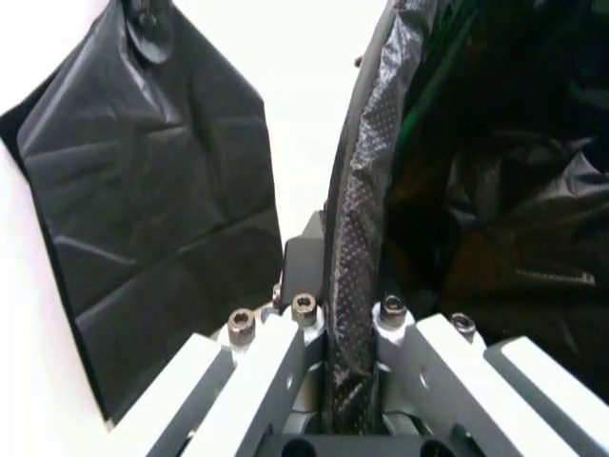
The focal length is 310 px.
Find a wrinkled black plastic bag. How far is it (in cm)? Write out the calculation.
Position in the image: (140, 145)
Edge pixels: (45, 234), (269, 153)
Span in the image = sqrt((269 - 45)^2 + (234 - 153)^2) = 238 px
True span ≈ 29.6 cm
Depth = focal length * true span / span in the image = 310 * 29.6 / 238 = 38.6 cm
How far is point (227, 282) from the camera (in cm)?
46.8
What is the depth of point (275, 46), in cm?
56.5
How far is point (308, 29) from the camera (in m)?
0.632
